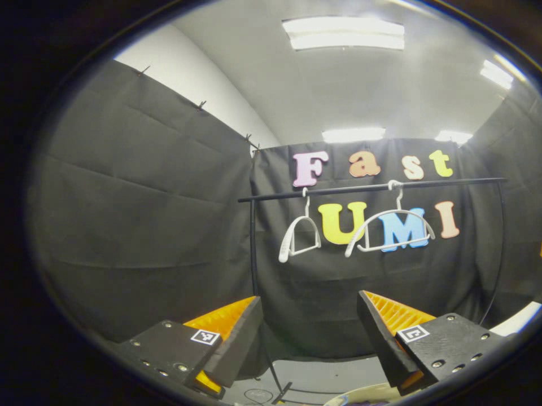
How far into the scene is the spot at column 354, row 228, counting from the camera?
1. 4479 millimetres
2. 1058 millimetres
3. 9217 millimetres
4. 2177 millimetres

2.

Depth of the spot at column 383, row 152 from the viewer?
1. 1172 millimetres
2. 803 millimetres
3. 1711 millimetres

1.

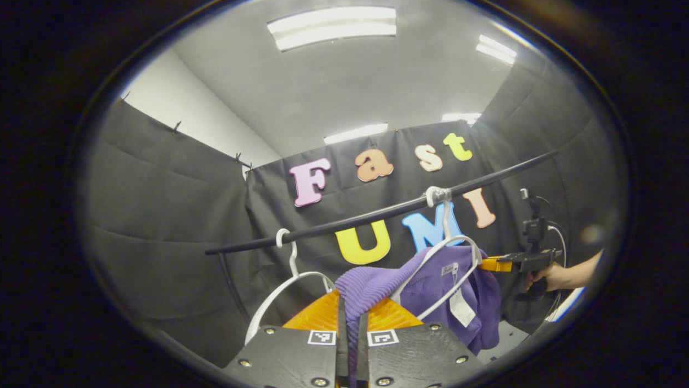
How far into the scene is the spot at column 371, row 249, counting from the camera?
1. 886 millimetres
2. 506 millimetres

1.

Depth of the spot at column 476, row 205 from the viewer?
1. 523 millimetres
2. 855 millimetres

2.

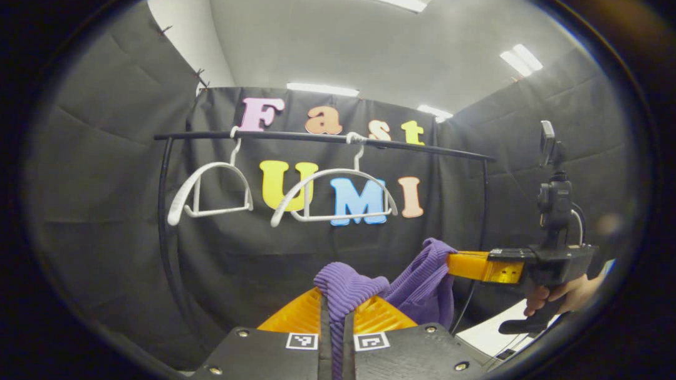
How far into the scene is the black rail near column 317, row 138, counting from the camera?
1. 915 millimetres
2. 423 millimetres

2.

Depth of the spot at column 293, row 230 from the viewer?
1. 437 millimetres
2. 945 millimetres

2.

